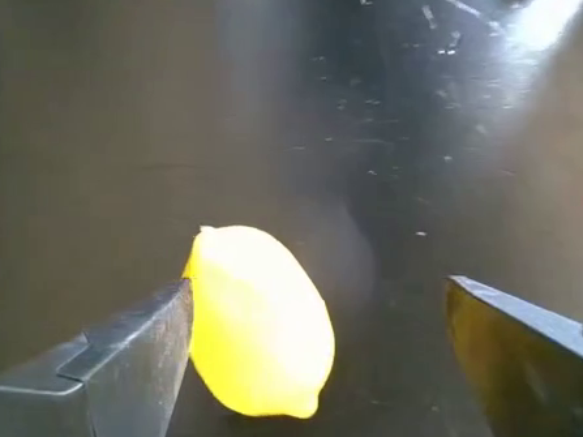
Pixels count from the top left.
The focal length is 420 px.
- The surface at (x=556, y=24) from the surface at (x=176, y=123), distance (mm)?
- 217 mm
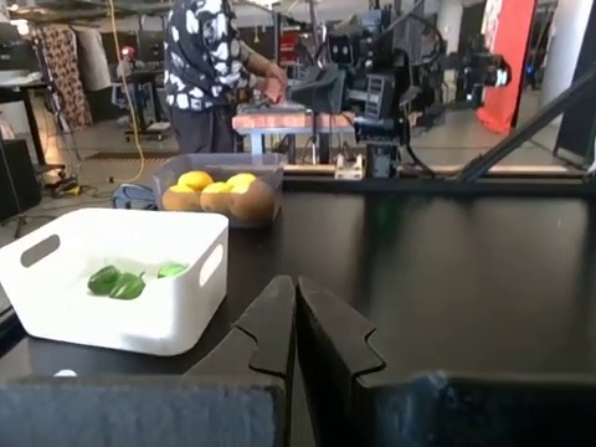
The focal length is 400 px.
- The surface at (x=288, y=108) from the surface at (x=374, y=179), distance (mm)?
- 1156 mm
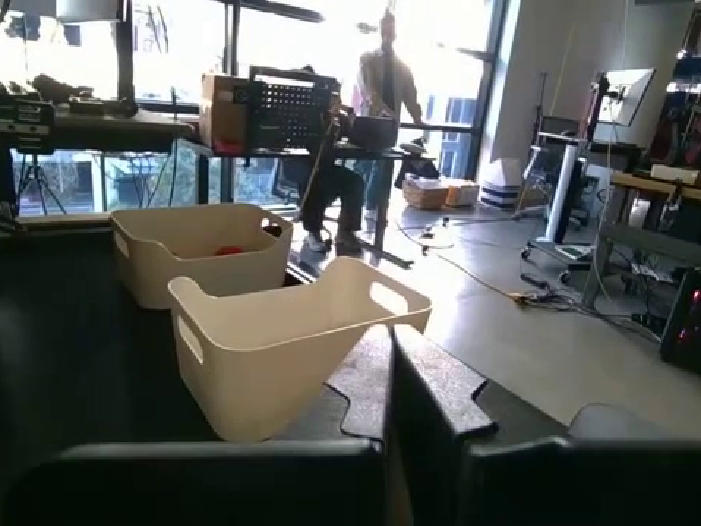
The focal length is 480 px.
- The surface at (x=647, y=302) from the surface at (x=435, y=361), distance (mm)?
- 3380 mm
